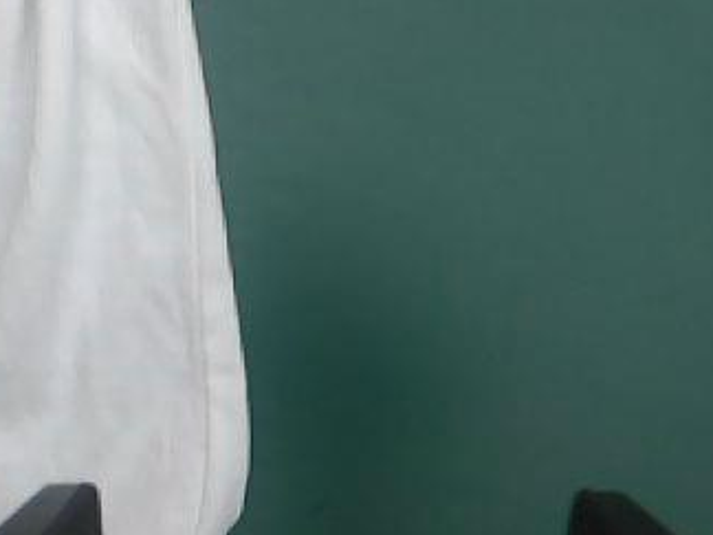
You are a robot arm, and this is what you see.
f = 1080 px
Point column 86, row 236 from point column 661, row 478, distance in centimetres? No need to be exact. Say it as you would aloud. Seventeen centimetres
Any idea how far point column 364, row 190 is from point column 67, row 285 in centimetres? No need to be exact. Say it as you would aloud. Eight centimetres
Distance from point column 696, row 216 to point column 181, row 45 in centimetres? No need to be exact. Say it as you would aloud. Fifteen centimetres
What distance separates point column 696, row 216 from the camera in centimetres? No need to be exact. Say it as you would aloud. Thirty centimetres
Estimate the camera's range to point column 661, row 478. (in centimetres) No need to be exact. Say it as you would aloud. Thirty centimetres
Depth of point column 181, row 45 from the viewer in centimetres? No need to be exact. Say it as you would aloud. Twenty-nine centimetres
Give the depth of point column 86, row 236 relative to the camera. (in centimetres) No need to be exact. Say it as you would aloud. Twenty-nine centimetres
